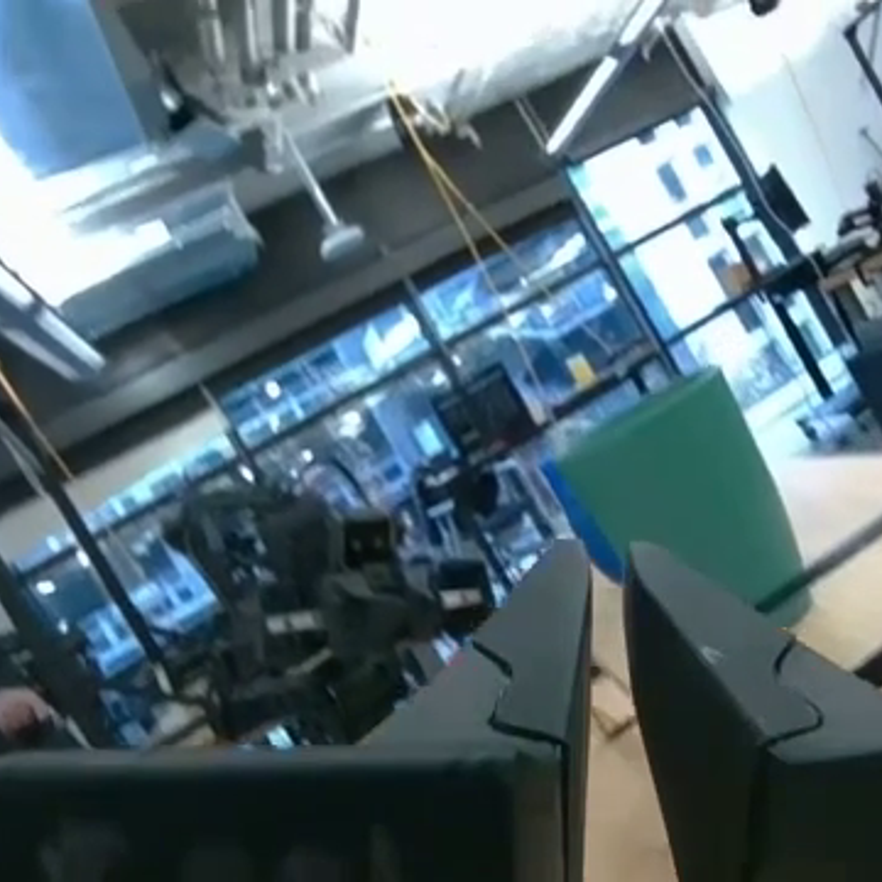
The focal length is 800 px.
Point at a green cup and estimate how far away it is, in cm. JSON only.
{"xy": [667, 481], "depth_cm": 29.3}
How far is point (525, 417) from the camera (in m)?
4.368
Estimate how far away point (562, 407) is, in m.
4.395
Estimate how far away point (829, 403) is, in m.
4.341
